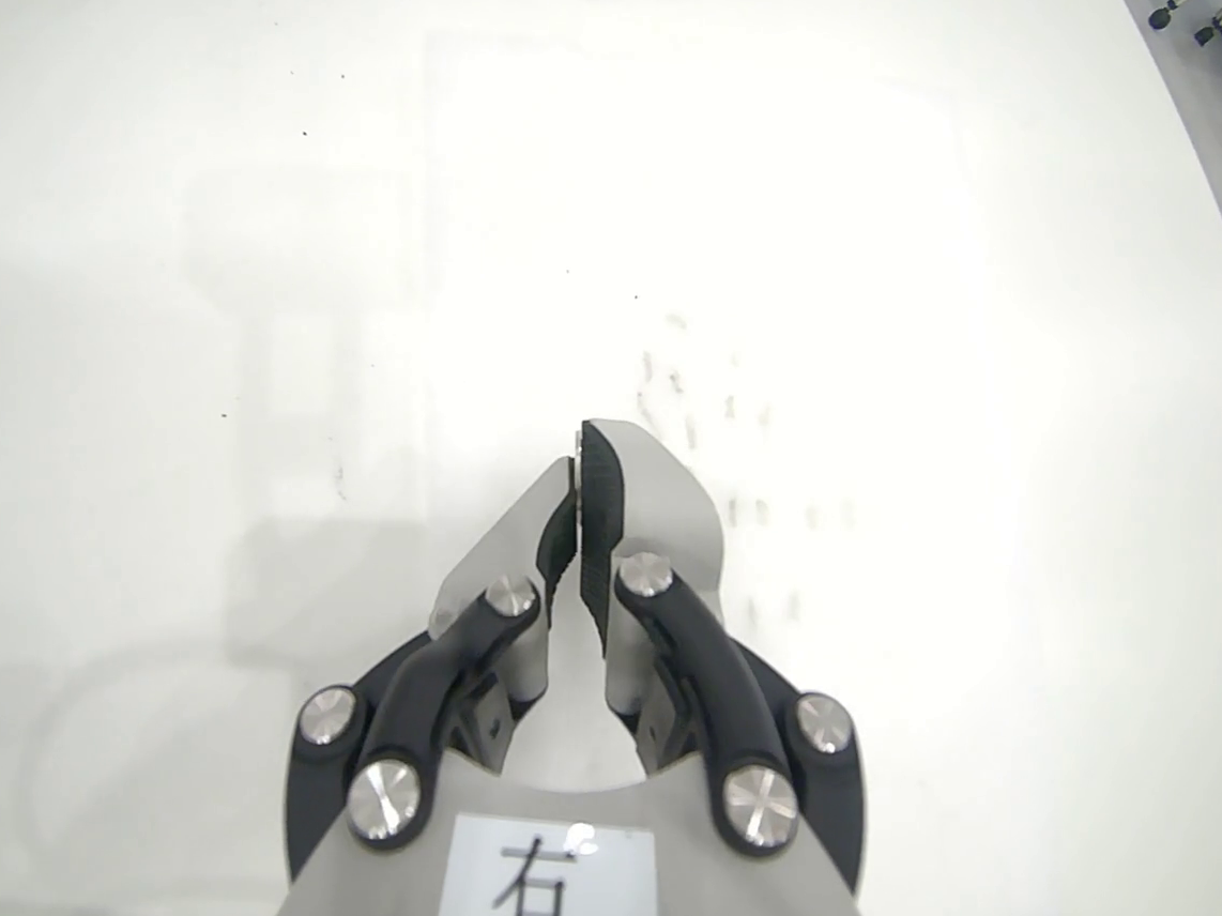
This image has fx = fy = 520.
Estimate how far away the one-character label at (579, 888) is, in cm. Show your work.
Actual span ≈ 2.1 cm
Opposite edges: (445, 876), (656, 896)
Span in pixels = √((656 - 445)² + (896 - 876)²) = 212 px
Distance = focal length × actual span / span in pixels = 520 × 2.1 / 212 = 5.2 cm
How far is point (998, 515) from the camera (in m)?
0.158
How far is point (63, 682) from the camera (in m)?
0.118
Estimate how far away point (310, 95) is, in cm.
15.0
